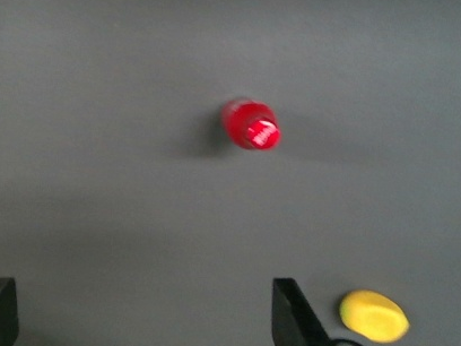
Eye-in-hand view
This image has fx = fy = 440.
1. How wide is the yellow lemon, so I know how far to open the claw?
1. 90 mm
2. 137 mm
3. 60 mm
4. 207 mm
3
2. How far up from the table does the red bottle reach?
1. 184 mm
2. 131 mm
1
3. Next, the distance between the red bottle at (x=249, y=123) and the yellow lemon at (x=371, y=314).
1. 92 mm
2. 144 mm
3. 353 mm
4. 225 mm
3
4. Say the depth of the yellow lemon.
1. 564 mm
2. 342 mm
1
